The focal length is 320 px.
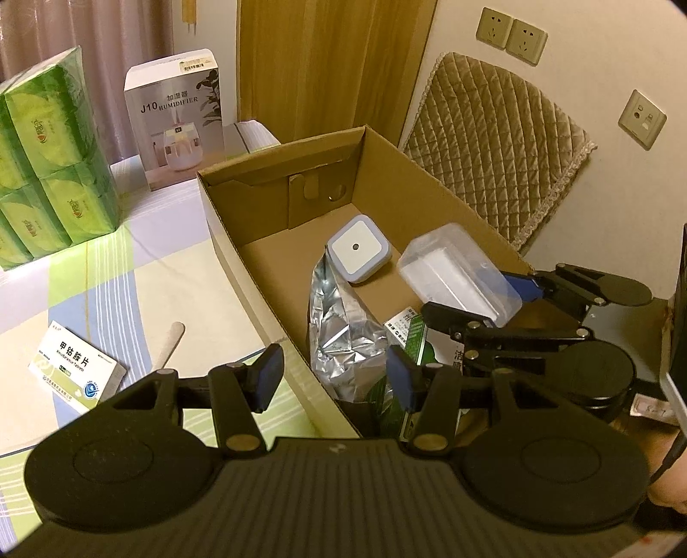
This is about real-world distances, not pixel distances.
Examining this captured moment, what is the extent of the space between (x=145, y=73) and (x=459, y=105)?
2.068 ft

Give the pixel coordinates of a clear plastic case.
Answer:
(455,275)

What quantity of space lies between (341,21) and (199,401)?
27.37 inches

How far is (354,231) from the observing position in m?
0.362

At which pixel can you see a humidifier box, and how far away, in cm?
[176, 120], 36.5 cm

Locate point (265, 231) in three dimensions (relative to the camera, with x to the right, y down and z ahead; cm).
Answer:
(-9.1, -5.3, 39.1)

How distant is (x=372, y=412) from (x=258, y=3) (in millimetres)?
615

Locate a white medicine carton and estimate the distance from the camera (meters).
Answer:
(77, 369), 0.237 meters

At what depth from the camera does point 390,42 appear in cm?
60.6

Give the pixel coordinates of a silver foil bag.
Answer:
[344,335]

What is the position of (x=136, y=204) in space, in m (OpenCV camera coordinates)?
(-0.307, -0.106, 0.412)

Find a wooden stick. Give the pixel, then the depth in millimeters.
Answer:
(170, 344), 300 millimeters

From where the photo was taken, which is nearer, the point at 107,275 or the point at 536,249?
the point at 107,275

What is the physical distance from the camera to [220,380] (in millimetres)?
86

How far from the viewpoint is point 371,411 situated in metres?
0.205

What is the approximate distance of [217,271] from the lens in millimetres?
364

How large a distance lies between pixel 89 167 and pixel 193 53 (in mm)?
227

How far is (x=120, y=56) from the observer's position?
0.779m

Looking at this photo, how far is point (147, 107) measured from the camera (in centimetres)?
32.7

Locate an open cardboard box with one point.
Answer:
[241, 258]

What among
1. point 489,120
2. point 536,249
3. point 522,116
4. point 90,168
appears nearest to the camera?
point 90,168

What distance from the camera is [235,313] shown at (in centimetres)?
33.5

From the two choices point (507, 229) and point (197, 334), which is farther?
point (507, 229)
